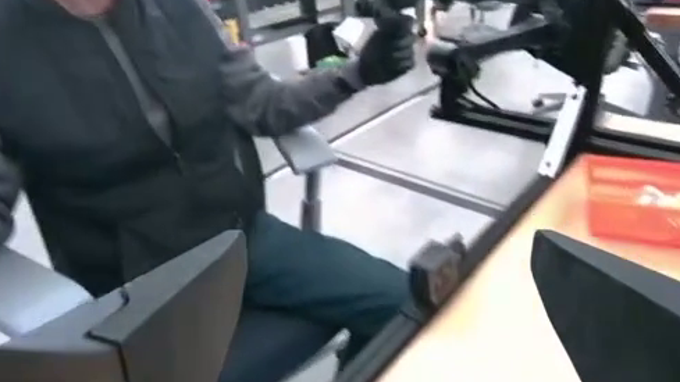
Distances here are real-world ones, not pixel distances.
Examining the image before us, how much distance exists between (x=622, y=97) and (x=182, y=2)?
245.7 cm

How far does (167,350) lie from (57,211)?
2.545ft

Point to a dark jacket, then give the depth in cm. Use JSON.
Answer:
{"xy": [118, 107], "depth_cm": 68.8}

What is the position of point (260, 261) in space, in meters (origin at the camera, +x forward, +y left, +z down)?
(0.859, 0.149, 0.133)

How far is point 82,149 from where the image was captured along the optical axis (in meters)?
0.675

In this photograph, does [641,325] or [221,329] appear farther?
[221,329]

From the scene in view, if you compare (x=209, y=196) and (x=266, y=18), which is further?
(x=266, y=18)

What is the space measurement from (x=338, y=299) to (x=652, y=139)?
57.6 centimetres

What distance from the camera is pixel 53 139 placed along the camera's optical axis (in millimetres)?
661

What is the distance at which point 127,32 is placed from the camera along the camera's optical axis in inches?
27.20

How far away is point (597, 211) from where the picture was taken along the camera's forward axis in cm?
51.5

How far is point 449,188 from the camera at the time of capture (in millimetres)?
2123

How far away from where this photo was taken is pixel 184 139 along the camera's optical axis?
752 mm

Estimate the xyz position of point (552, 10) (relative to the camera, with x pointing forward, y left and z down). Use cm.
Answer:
(82.3, -40.1, -34.1)

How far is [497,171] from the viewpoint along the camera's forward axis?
222.5cm

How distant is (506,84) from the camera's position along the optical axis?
2881 millimetres

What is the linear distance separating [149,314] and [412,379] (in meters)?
0.368

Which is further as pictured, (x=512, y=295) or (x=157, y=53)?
(x=157, y=53)
